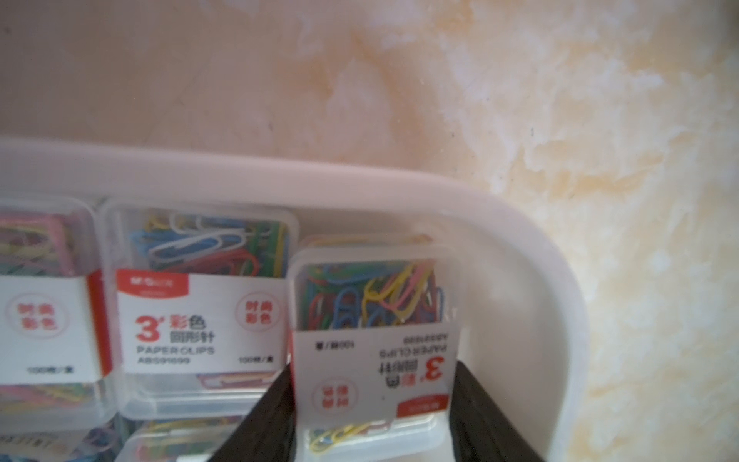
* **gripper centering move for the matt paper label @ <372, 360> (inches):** left: 0.0 and up: 0.9
